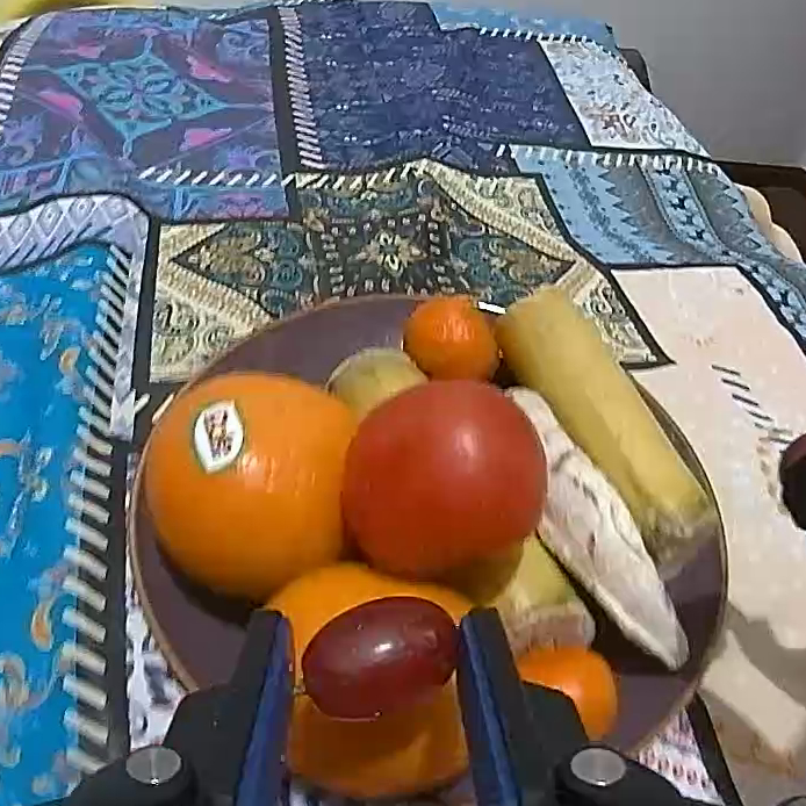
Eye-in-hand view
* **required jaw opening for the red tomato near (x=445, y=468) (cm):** 5
